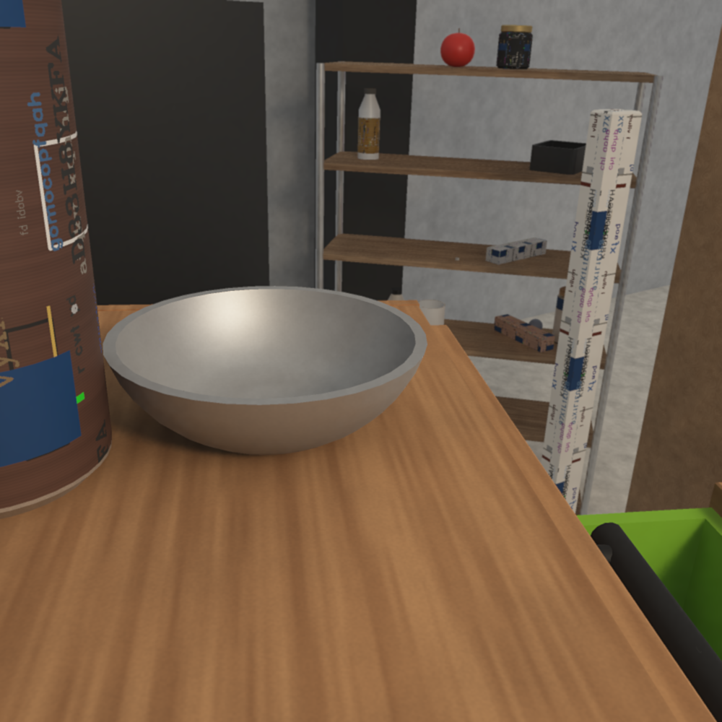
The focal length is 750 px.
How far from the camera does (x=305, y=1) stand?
245.7 cm

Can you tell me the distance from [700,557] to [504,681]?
26.7 cm

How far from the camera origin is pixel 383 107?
2.403 metres

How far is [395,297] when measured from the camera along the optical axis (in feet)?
6.780

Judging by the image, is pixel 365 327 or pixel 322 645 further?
pixel 365 327

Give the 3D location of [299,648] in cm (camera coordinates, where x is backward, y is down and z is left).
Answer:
(-12.8, 4.9, 1.1)

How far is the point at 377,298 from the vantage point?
2.659m

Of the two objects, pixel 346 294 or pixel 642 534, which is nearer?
pixel 346 294

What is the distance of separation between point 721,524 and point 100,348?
0.291 meters

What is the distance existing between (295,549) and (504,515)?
47mm

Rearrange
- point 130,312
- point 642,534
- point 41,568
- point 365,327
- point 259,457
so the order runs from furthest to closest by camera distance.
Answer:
point 642,534
point 130,312
point 365,327
point 259,457
point 41,568

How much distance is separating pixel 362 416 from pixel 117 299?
840 millimetres

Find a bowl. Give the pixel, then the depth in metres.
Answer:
[265, 364], 0.226 metres

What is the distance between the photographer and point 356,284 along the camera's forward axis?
259.3 centimetres

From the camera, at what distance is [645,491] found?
1361 millimetres

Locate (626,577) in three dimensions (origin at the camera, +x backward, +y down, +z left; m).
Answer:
(-0.211, 0.061, -0.075)

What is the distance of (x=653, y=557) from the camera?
35.0 cm

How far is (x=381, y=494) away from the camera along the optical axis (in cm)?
17.3
